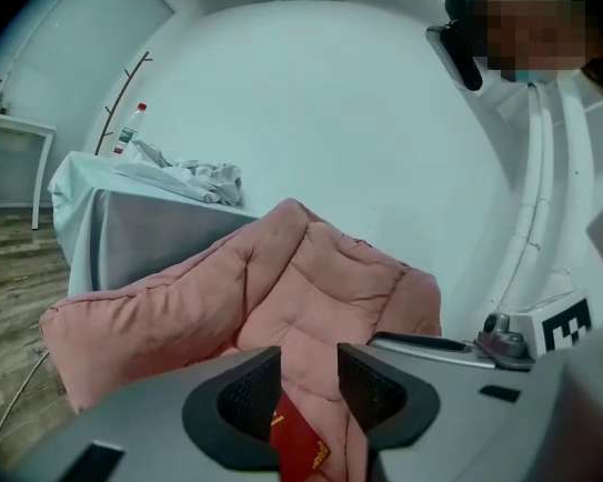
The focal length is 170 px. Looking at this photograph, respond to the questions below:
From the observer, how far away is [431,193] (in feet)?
1.98

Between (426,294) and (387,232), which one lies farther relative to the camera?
(387,232)

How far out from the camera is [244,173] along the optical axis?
2.443ft

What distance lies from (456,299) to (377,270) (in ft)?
1.73

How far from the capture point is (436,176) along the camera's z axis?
0.59 m

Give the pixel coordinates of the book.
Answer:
(300, 451)

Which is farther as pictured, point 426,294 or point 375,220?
point 375,220

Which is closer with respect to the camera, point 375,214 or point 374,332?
point 374,332

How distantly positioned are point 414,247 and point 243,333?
2.306 ft

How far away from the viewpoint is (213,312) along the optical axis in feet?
0.95

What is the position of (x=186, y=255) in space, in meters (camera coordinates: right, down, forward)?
(-0.285, 0.032, 0.369)

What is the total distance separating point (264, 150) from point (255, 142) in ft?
0.23

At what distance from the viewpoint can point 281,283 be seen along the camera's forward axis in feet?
1.61

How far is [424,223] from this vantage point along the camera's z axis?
0.61 m

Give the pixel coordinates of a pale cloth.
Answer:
(139, 218)

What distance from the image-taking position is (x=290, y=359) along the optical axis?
37.9 centimetres

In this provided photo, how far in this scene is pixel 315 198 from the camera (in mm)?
690

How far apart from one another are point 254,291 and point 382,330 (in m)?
0.38

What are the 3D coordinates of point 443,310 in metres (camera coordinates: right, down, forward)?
(0.667, 0.312, 0.597)
